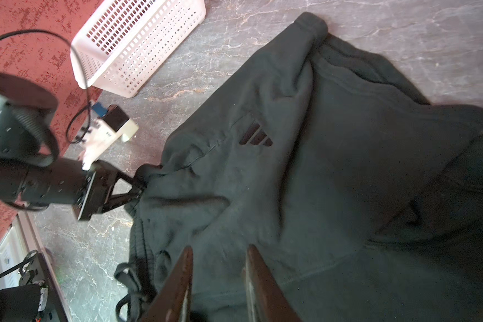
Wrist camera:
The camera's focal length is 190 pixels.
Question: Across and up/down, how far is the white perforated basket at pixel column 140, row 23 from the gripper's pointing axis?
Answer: left: 14.1cm, up: 13.1cm

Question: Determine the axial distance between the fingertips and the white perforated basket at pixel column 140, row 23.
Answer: 36.7cm

